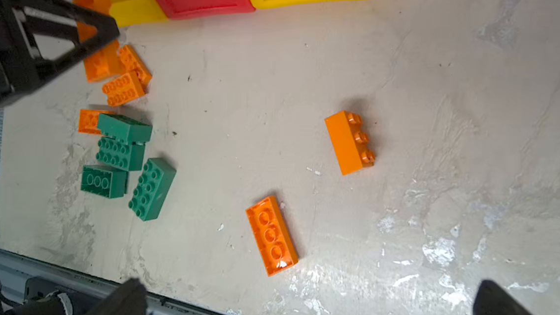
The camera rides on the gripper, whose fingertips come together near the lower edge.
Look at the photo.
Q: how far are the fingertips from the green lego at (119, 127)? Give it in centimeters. 39.4 cm
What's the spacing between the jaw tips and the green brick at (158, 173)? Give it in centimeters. 34.3 cm
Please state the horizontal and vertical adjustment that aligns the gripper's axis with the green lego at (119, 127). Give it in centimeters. 23.0 cm to the left and 10.8 cm down
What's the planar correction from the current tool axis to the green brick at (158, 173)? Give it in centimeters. 17.3 cm to the left and 14.3 cm down
